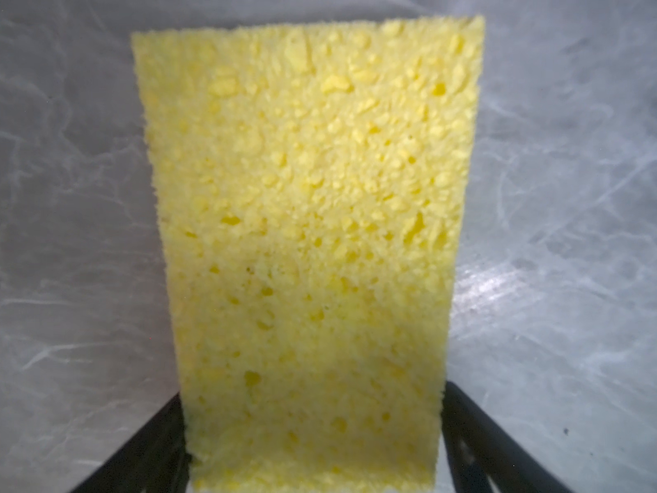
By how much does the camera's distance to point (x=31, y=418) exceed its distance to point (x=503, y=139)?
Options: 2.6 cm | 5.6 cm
2.6 cm
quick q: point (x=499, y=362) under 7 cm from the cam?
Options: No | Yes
No
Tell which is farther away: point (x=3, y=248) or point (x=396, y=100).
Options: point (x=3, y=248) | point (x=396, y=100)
point (x=3, y=248)
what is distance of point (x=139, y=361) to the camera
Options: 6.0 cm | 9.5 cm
9.5 cm
